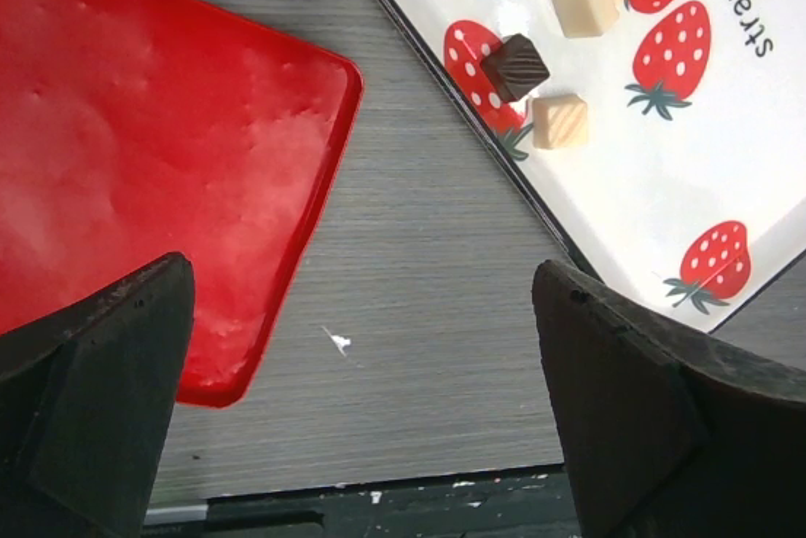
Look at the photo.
As the camera sees it, on which side, right or left, is the chocolate at (515, 70) free to be touched without a sideways swipe also catching the red lid at (34, 123)? Answer: right
Which way, right or left, should you tell someone standing in front of the camera and facing it to turn so the red lid at (34, 123) is straight ahead? Answer: right
